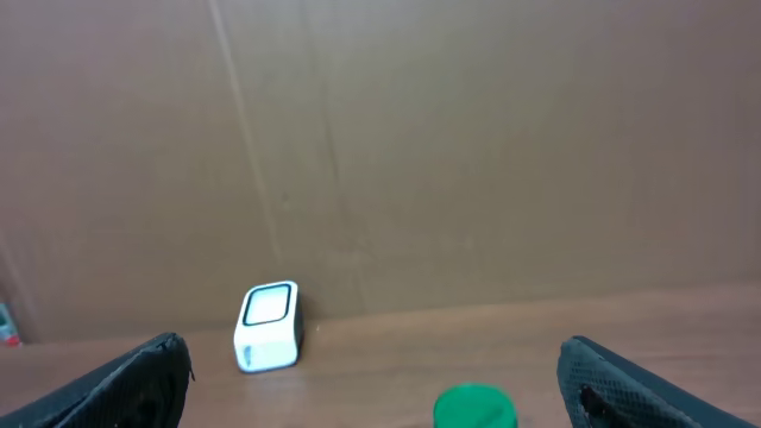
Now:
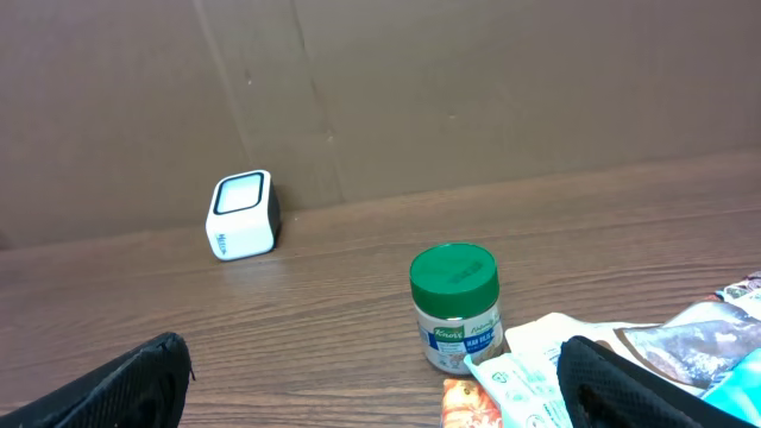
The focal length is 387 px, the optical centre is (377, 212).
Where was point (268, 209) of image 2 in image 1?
[294, 323]
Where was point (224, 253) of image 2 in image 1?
[248, 365]
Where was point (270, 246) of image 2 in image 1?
[293, 359]
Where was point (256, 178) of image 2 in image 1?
[284, 290]
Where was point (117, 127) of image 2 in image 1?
[161, 235]
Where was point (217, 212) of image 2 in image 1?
[245, 323]
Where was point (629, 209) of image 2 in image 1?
[639, 342]
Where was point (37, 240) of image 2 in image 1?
[65, 334]
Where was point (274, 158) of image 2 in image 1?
[302, 270]
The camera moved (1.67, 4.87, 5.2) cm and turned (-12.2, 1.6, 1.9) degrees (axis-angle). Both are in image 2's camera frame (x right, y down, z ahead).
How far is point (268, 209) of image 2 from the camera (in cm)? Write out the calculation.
Match in image 1: (294, 323)
Lens distortion: small
Without the rotation = (294, 323) rotated by (12.2, -1.6, -1.9) degrees = (288, 241)
Shift in y = 241 - 209 = 32 px
Pixels from centre = 241 - 212 = 29 px
Depth = (focal length × move down - pixels from centre × move ahead) / shift = (387 × 4.87 - 29 × 5.2) / 32 = (1884.69 - 150.8) / 32 = 1733.89 / 32 = 54.2 cm
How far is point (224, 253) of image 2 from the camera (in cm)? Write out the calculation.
Match in image 1: (248, 365)
Lens distortion: small
Without the rotation = (248, 365) rotated by (12.2, -1.6, -1.9) degrees = (247, 281)
Shift in y = 281 - 253 = 28 px
Pixels from centre = 281 - 212 = 69 px
Depth = (focal length × move down - pixels from centre × move ahead) / shift = (387 × 4.87 - 69 × 5.2) / 28 = (1884.69 - 358.8) / 28 = 1525.89 / 28 = 54.5 cm
